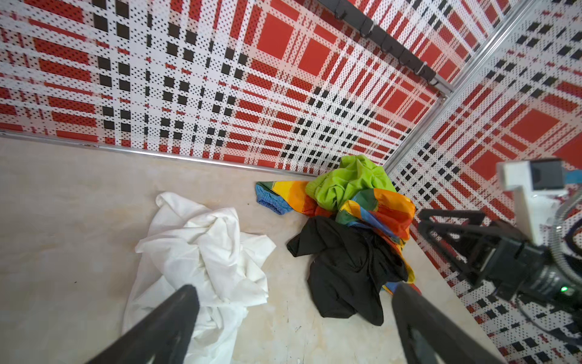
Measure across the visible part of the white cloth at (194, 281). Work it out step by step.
Real size ≈ 22.1 cm
Endpoints: (138, 267), (266, 299)
Apparent size = √((266 - 138)² + (299 - 267)²) = 132 px
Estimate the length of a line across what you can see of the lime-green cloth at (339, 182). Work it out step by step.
Real size ≈ 24.5 cm
Endpoints: (307, 193), (383, 169)
Apparent size = √((383 - 307)² + (193 - 169)²) = 80 px
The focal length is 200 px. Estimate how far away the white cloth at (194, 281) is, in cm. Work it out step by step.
Distance = focal length × real size / apparent size = 200 × 22.1 / 132 = 33.5 cm
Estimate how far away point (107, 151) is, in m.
0.467
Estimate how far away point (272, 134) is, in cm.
66.2
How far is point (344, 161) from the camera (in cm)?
67.3
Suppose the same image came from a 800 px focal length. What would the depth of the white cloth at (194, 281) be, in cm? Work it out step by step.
Distance = focal length × real size / apparent size = 800 × 22.1 / 132 = 133.9 cm
